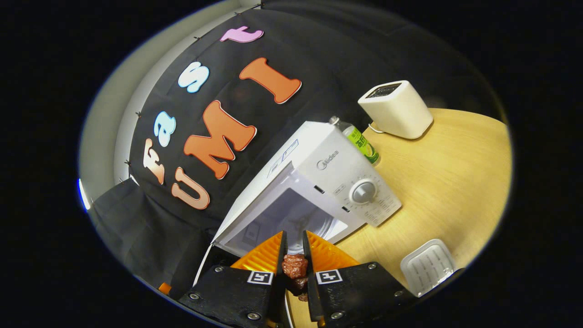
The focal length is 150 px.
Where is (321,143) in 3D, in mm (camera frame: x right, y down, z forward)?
(34, -32, 168)

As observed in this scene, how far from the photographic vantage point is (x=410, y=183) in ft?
0.814

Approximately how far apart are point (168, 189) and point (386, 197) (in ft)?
4.036

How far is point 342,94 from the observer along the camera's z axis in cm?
56.7

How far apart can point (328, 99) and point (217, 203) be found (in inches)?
35.92

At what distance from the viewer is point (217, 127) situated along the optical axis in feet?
1.984

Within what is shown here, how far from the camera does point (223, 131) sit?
2.021ft

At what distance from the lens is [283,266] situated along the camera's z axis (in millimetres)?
76

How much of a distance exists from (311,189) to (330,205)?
5.3cm

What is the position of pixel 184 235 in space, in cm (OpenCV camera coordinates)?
(-82.6, 58.9, 76.0)

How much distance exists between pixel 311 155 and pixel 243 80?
62.5 cm

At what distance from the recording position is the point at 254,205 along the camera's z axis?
22.9cm

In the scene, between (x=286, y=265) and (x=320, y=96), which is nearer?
(x=286, y=265)

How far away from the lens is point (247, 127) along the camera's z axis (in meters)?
0.619

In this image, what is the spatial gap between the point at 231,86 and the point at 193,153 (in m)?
0.444

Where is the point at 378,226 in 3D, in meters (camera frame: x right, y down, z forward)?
(0.187, 0.145, 0.254)

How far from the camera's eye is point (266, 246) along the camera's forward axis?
0.104 metres

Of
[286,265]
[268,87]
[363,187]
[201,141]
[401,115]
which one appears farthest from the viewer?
[201,141]

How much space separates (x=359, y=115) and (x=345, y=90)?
15.4 cm

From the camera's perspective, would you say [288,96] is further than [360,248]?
Yes

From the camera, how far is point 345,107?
1.947 ft

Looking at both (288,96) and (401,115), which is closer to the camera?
(401,115)

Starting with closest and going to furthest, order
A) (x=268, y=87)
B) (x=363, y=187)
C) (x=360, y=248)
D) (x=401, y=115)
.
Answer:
1. (x=363, y=187)
2. (x=360, y=248)
3. (x=401, y=115)
4. (x=268, y=87)
